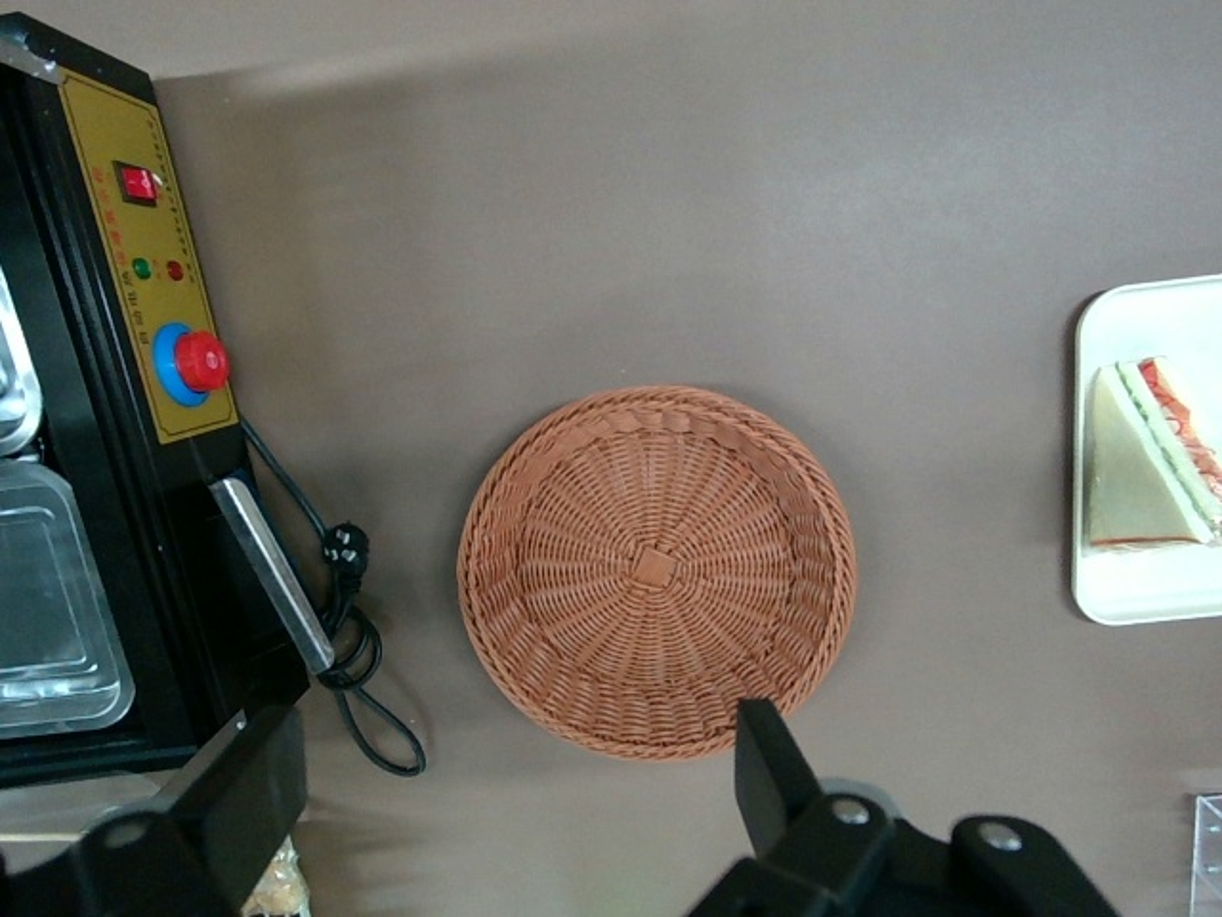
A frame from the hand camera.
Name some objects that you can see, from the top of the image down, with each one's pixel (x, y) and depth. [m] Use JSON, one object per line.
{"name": "white rectangular plate", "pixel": [1180, 321], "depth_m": 0.542}
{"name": "clear plastic container", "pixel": [20, 390], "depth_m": 0.455}
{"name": "sandwich", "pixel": [1156, 480], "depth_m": 0.498}
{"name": "round wicker basket", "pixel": [640, 564], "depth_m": 0.586}
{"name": "clear plastic container", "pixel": [63, 667], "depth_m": 0.519}

